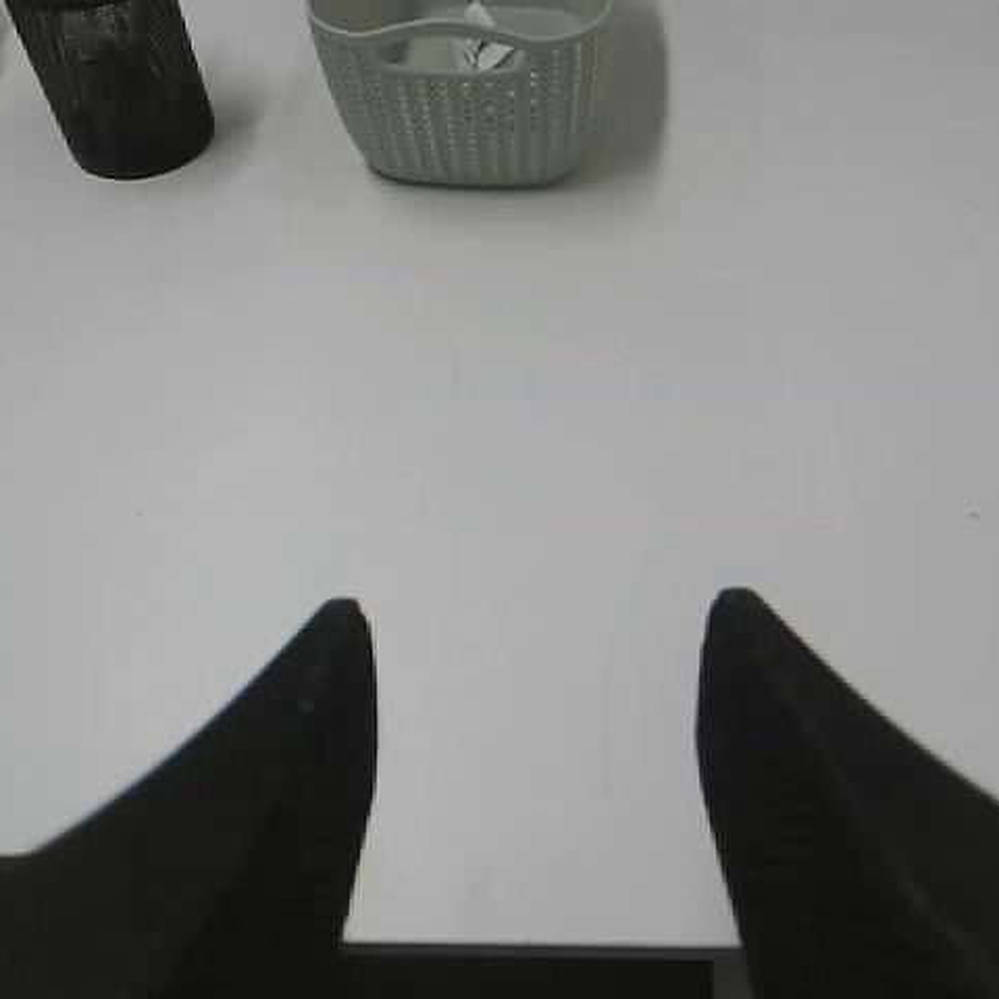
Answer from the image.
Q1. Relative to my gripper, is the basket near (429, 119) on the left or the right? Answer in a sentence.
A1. Relative to my fingers, the basket near (429, 119) is on my left.

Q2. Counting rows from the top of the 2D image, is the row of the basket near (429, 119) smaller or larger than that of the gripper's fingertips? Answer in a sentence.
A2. The row number is smaller for the basket near (429, 119).

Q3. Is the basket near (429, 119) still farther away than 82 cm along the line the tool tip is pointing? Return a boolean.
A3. False

